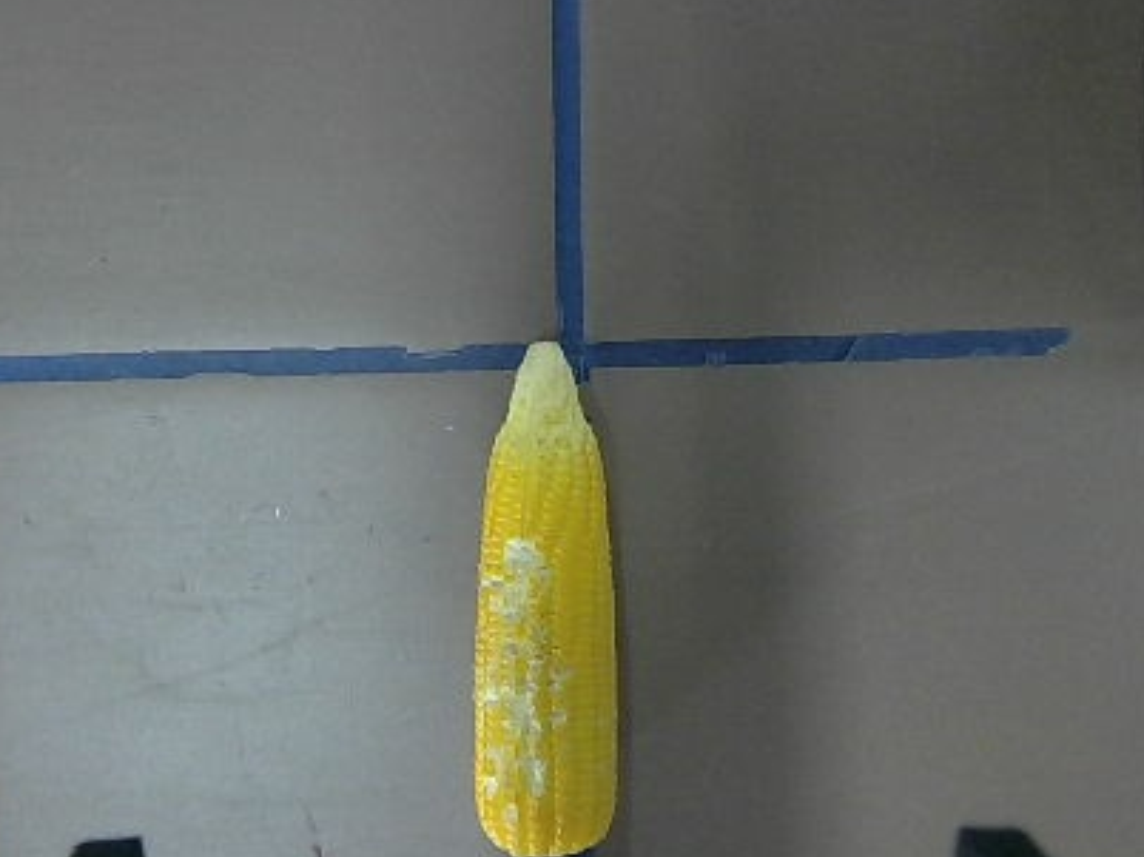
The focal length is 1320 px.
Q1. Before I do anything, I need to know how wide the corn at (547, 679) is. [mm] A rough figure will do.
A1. 50 millimeters

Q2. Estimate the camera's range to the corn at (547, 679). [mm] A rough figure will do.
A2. 476 millimeters

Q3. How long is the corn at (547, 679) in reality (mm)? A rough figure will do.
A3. 186 millimeters

